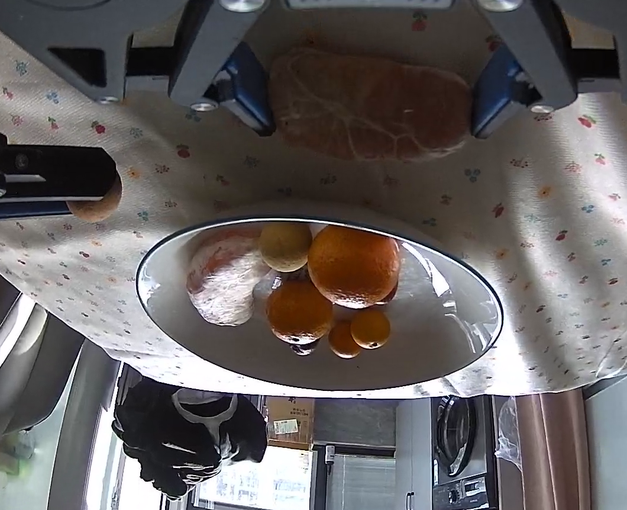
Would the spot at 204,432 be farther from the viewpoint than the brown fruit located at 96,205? Yes
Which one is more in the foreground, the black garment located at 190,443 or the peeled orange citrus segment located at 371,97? The peeled orange citrus segment
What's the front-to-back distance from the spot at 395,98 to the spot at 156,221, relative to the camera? 11.0 centimetres
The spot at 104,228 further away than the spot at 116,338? No
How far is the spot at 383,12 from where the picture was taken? 13.0 centimetres
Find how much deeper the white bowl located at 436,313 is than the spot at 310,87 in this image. 13.0 centimetres
